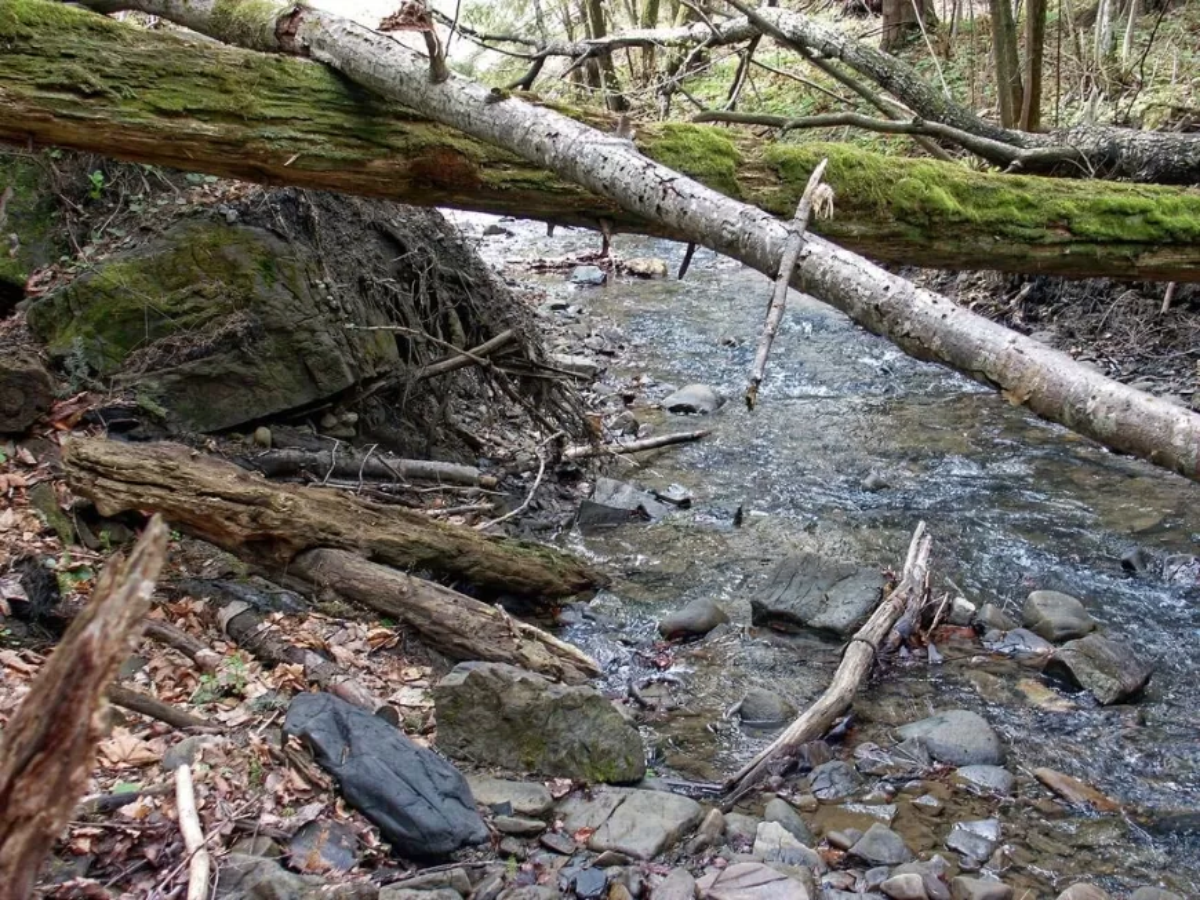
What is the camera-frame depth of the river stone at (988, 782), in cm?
399.0
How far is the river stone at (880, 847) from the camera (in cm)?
350.6
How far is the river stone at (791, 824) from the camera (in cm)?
367.6
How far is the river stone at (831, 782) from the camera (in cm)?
398.9
